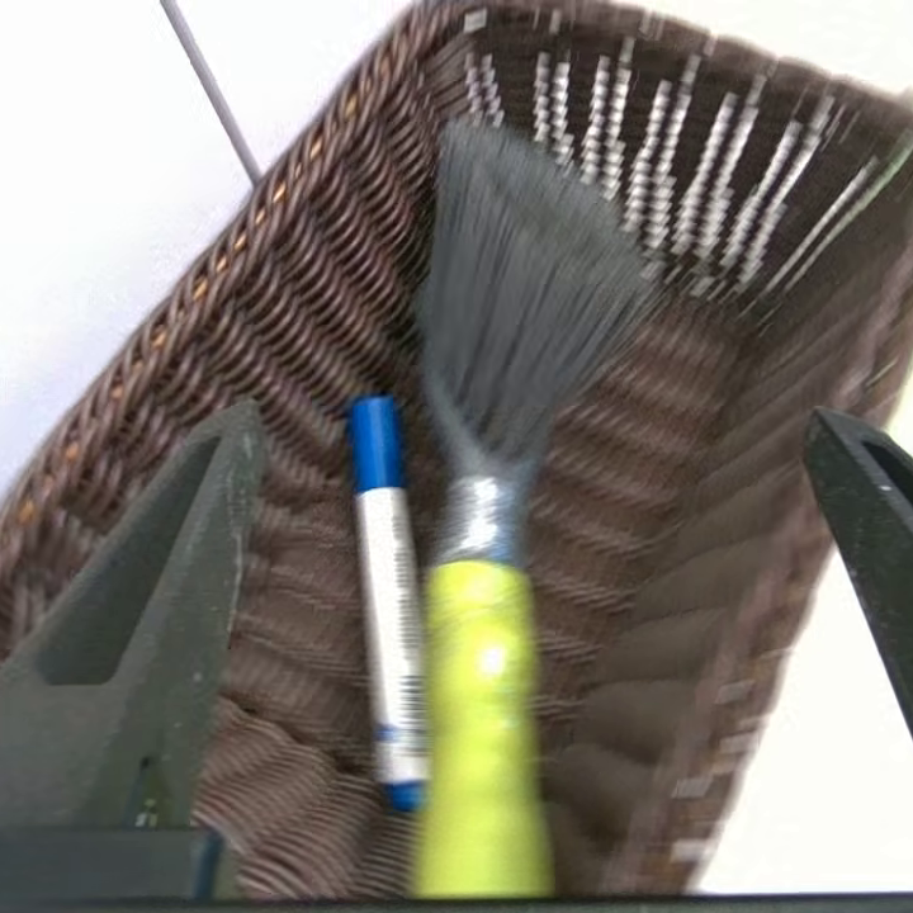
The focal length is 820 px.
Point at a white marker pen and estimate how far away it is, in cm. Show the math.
Pixel: (392, 596)
Endpoints: (373, 399), (407, 813)
Size in the image = sqrt((407 - 373)**2 + (813 - 399)**2) = 415 px
True size ~ 14.5 cm
Distance from the camera = focal length * true size / size in the image = 820 * 14.5 / 415 = 28.7 cm
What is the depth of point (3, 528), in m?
0.222
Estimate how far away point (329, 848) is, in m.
0.219
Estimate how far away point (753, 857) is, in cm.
26.6
